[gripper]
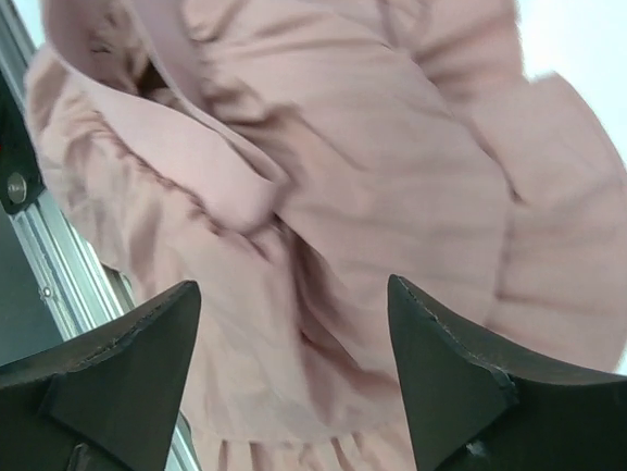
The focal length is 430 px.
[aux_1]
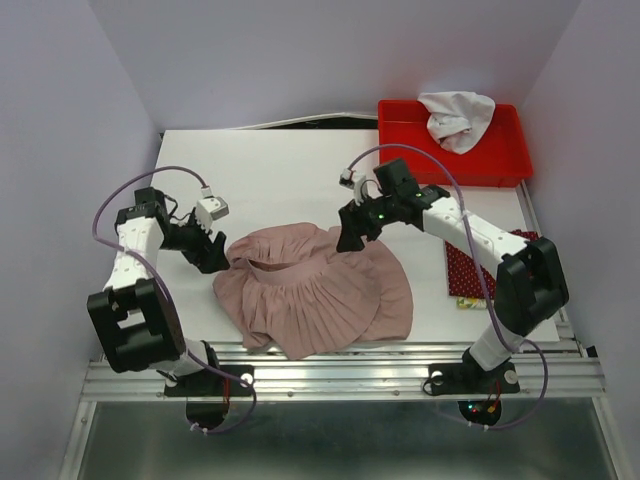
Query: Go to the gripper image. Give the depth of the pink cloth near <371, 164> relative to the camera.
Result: 19.9 centimeters
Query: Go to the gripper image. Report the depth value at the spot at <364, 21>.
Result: 21.7 centimeters
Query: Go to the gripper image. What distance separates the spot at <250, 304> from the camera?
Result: 21.5 centimeters
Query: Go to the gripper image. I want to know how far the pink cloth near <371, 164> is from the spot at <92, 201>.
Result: 19.7 centimeters
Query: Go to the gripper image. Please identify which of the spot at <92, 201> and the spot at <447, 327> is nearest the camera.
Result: the spot at <447, 327>
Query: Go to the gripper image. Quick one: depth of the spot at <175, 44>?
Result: 23.9 centimeters
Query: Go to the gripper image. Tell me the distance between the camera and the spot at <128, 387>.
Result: 9.0 centimeters
